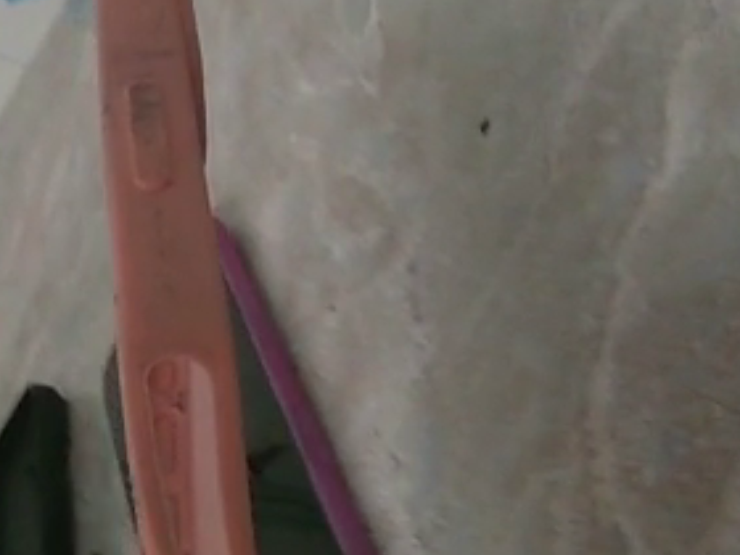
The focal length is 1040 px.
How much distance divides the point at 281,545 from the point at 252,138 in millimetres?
128

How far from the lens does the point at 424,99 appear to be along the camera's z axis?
238 millimetres

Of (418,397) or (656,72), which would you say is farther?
(418,397)

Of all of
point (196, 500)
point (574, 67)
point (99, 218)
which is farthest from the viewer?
point (99, 218)

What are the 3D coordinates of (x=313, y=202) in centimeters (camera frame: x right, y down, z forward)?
(-1.5, -1.9, 26.5)

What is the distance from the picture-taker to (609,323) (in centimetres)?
17.8

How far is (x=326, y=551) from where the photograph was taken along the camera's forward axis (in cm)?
20.8

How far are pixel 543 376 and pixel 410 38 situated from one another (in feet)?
0.324

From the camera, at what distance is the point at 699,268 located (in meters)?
0.168

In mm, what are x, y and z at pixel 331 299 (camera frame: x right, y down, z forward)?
(-10, 5, 247)

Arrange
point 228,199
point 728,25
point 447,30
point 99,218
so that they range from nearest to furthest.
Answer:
point 728,25
point 447,30
point 228,199
point 99,218

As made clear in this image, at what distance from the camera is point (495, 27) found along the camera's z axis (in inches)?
8.80

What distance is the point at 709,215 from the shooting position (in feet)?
0.552

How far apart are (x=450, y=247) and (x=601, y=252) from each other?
0.131ft

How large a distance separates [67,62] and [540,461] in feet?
1.226

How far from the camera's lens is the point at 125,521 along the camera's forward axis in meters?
0.302

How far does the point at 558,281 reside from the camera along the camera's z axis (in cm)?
19.0

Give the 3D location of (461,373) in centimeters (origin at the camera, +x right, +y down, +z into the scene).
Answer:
(1.7, 1.9, 20.4)

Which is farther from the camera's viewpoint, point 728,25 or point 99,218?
point 99,218

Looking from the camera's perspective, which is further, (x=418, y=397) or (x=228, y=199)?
(x=228, y=199)

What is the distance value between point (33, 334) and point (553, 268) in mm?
286

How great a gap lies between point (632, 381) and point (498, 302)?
0.036 m

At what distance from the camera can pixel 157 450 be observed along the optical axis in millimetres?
87
